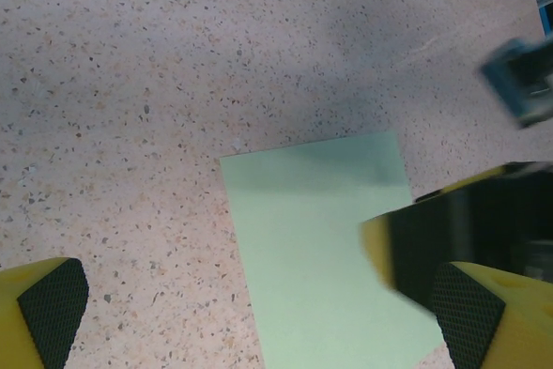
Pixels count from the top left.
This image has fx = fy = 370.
The distance separating the pale mint-green paper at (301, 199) from the fingertips is seven inches.
